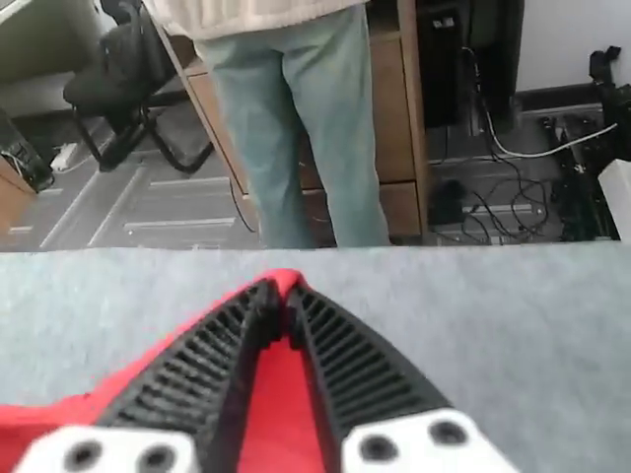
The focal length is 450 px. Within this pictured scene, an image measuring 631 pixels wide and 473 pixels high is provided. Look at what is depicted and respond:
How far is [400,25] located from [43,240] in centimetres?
153.2

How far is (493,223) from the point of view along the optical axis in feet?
3.928

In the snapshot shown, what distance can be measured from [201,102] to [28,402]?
2.517 ft

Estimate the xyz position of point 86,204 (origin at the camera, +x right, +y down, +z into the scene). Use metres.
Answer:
(-0.898, -0.112, 1.810)

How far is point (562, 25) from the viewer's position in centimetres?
124.0

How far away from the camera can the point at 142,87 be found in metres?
1.551

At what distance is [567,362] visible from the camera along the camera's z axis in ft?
0.935

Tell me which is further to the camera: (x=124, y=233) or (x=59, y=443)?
(x=124, y=233)

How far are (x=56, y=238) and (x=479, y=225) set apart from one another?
1.498 m

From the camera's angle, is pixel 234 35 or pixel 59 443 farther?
pixel 234 35

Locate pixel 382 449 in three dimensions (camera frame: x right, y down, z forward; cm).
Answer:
(1.2, 3.7, 7.7)

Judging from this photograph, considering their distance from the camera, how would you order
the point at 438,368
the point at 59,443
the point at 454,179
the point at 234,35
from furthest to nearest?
the point at 454,179, the point at 234,35, the point at 438,368, the point at 59,443

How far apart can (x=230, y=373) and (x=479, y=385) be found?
0.794 feet

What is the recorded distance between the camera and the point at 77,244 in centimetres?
164.4

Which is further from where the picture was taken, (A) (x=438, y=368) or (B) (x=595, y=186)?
(B) (x=595, y=186)

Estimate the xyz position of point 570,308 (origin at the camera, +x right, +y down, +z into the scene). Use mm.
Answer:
(178, 52, 308)

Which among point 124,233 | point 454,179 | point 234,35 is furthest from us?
point 124,233

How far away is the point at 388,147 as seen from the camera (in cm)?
103.7

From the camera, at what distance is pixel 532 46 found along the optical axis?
1299mm

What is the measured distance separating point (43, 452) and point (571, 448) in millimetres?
277

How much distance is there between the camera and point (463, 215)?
4.071 feet

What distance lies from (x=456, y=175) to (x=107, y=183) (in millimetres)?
1380

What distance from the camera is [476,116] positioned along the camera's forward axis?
1.487 meters
